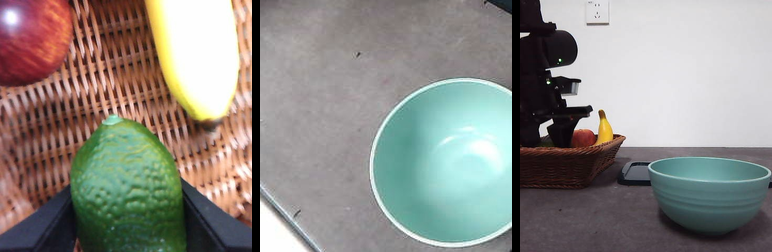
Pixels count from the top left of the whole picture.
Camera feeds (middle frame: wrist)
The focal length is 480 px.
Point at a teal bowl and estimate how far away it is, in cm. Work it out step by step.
Pixel: (459, 162)
Edges: (458, 78), (458, 247)
Span in pixels = 247 - 78 = 169 px
Physical span ~ 11.9 cm
Depth = focal length * physical span / span in pixels = 480 * 11.9 / 169 = 33.8 cm
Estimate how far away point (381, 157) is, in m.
0.351
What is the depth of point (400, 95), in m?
0.422
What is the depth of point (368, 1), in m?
0.470
